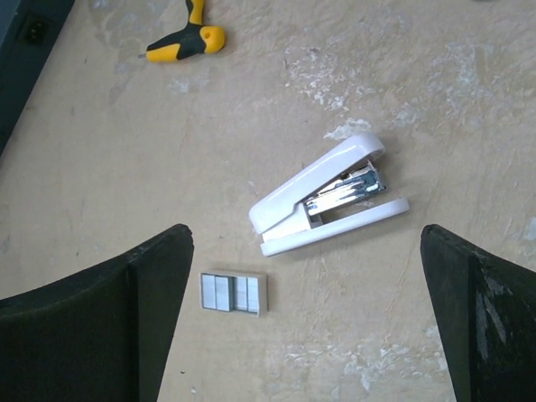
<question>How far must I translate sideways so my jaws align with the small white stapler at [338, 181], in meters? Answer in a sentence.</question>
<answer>Laterally, the small white stapler at [338, 181] lies away from the gripper tips by 0.019 meters to the right.</answer>
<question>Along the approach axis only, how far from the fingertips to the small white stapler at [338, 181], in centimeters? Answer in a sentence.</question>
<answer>The along-axis distance from the fingertips to the small white stapler at [338, 181] works out to 7.8 centimeters.</answer>
